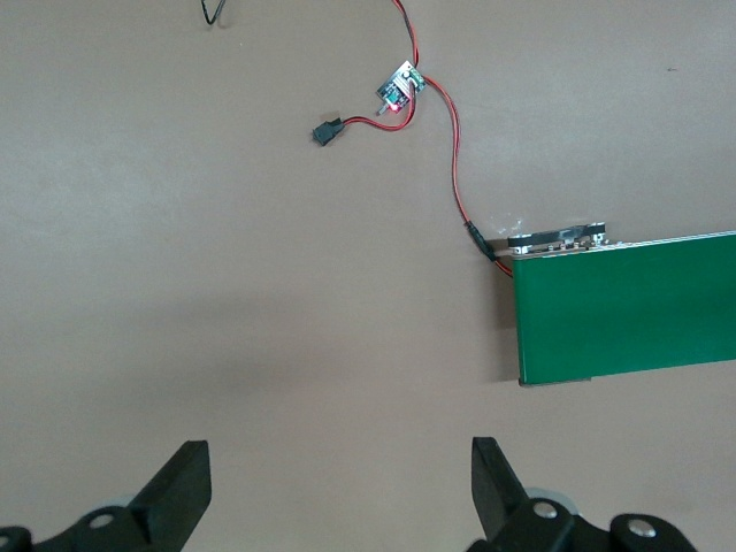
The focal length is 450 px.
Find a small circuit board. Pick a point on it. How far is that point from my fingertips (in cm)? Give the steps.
Where the fingertips would meet: pixel (343, 449), depth ≈ 16.4 cm
Small circuit board: pixel (395, 91), depth ≈ 52.4 cm
Forward = object depth - fingertip depth = 52.4 - 16.4 = 36.0 cm
Right of the fingertips ≈ 3.8 cm
Down from the fingertips ≈ -28.6 cm
Distance = √(forward² + right² + down²) = √(36.0² + 3.8² + (-28.6)²) = 46.1 cm
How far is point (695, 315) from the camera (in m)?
0.502
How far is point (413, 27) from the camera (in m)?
0.519
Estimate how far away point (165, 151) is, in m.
0.543
